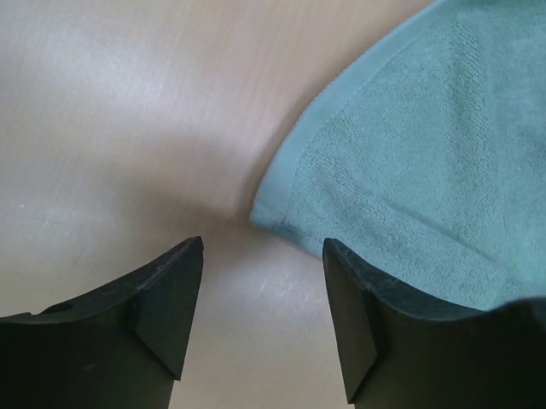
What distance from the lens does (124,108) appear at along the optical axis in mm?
143

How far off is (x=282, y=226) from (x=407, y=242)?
80 mm

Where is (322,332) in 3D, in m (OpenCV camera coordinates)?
(0.028, 0.072, 0.194)

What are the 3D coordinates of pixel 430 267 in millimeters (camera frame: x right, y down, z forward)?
(96, 36, 207)

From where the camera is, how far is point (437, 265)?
20.8 centimetres

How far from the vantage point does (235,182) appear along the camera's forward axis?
0.534ft

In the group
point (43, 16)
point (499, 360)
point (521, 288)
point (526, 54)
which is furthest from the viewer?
point (521, 288)

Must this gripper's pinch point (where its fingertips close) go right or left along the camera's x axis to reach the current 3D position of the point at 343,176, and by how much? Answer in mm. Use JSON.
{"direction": "right", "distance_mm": 42}

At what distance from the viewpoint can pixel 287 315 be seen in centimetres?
18.5

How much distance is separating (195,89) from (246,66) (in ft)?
0.086

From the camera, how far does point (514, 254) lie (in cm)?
22.6

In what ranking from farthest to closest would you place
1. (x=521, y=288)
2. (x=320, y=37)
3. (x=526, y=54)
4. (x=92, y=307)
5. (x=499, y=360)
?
(x=521, y=288)
(x=526, y=54)
(x=320, y=37)
(x=92, y=307)
(x=499, y=360)

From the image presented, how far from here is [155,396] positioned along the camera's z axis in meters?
0.091

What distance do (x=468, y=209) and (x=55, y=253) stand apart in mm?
228

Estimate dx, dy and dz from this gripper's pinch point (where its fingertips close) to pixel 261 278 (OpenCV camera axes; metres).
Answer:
(-0.001, 0.020, 0.027)

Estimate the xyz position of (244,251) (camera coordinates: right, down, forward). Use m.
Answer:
(-0.016, 0.022, 0.171)

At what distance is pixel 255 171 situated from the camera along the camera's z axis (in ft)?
0.541

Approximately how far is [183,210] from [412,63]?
14.3 centimetres

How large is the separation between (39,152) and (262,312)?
0.420ft

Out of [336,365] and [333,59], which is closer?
[333,59]

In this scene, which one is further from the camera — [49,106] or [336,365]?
[336,365]

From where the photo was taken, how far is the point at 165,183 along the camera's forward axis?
0.503ft

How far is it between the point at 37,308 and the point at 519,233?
0.285 m

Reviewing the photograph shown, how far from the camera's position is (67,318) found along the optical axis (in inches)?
2.52

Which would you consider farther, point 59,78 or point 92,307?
point 59,78

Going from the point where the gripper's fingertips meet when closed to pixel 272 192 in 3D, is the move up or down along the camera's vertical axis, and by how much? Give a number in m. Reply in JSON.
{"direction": "up", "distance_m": 0.024}

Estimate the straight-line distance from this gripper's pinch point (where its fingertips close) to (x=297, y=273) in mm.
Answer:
42
